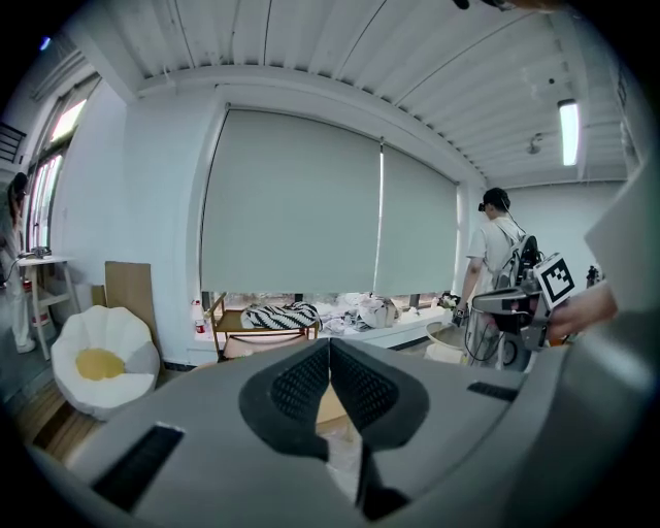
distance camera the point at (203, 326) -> 1022 mm
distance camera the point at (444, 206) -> 2090 mm
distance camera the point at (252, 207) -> 1219 mm
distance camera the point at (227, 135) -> 1039 mm
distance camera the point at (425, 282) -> 2059 mm
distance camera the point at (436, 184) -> 1982 mm
